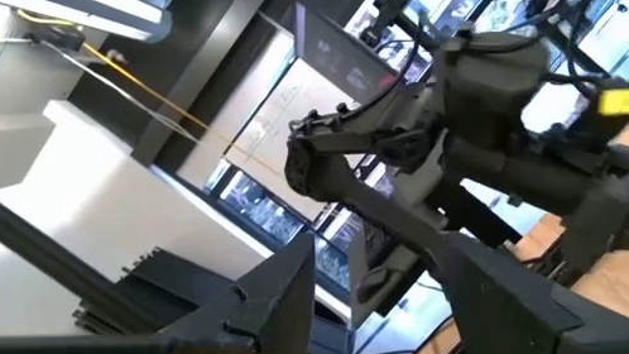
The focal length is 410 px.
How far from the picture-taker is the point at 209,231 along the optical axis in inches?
137.75

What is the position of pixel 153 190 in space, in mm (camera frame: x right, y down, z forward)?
(-1317, 109, 3481)

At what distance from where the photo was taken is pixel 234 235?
350.1 centimetres

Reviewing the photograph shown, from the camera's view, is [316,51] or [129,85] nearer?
[316,51]

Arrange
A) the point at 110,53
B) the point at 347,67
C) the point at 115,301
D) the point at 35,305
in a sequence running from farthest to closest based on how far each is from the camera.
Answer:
the point at 110,53 > the point at 35,305 > the point at 347,67 > the point at 115,301

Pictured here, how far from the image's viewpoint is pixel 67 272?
1.985 feet

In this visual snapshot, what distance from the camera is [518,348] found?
67 millimetres

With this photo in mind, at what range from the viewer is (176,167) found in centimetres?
358.9

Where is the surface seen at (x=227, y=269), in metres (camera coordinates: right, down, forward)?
(-0.718, 0.780, 3.507)

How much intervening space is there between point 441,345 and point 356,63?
696mm

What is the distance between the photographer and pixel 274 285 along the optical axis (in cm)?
7.4

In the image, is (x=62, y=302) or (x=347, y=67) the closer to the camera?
(x=347, y=67)

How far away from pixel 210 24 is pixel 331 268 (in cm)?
227.8

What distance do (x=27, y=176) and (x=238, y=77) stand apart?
187.1 cm

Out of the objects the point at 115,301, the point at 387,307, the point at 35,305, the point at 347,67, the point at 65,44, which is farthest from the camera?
the point at 65,44

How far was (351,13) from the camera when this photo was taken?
340.8 cm

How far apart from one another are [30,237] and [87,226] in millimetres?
3209

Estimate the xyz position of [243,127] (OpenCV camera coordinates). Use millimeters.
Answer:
(-588, -418, 3496)

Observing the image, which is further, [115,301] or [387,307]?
[387,307]

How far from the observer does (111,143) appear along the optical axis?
11.365 ft

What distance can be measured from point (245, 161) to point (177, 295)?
1.173 meters

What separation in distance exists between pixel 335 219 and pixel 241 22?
70.80 inches

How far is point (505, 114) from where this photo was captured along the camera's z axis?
0.276m
